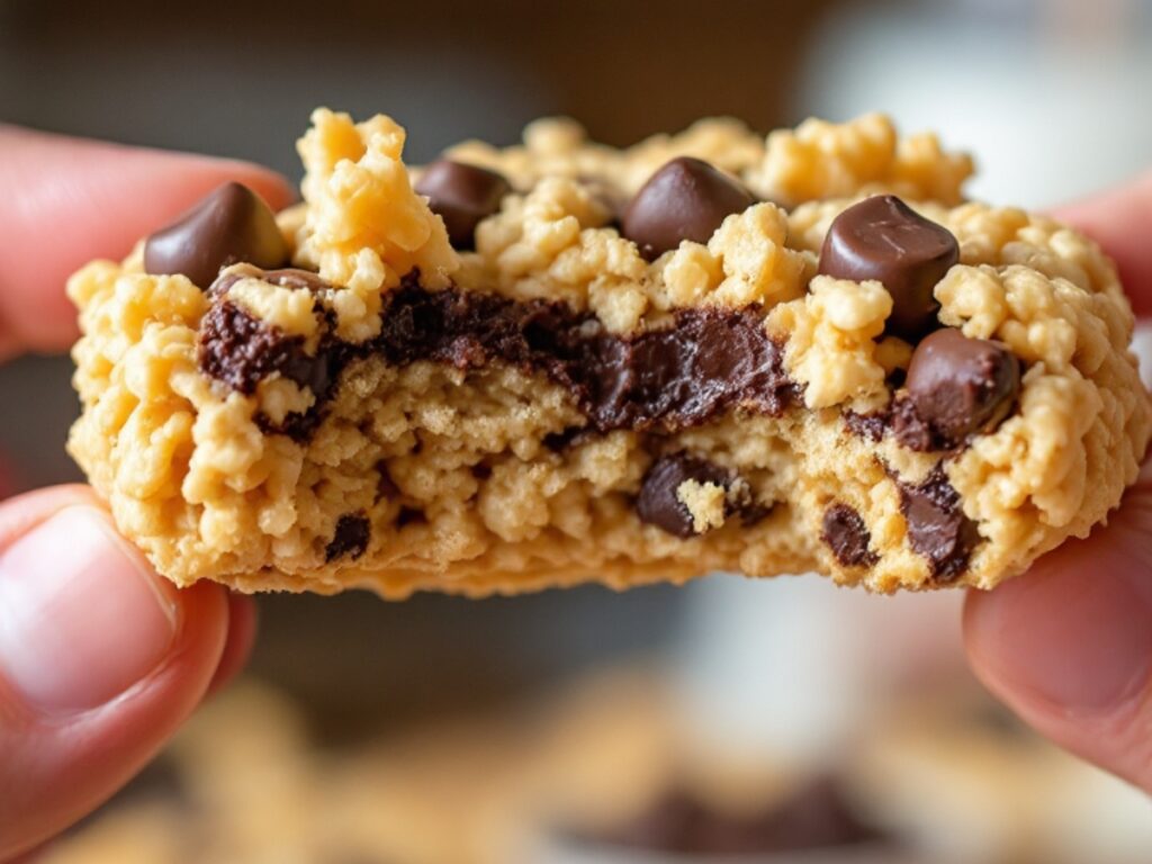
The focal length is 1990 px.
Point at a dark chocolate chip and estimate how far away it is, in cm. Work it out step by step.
Position in the image: (218, 237)
Edges: (144, 258), (276, 222)
Apparent size = √((276 − 144)² + (258 − 222)²) = 137 px
Actual size ≈ 1.0 cm
Distance = focal length × actual size / apparent size = 1990 × 1.0 / 137 = 14.5 cm
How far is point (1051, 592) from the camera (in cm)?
15.6
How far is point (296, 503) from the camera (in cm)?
14.1
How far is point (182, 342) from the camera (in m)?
0.14
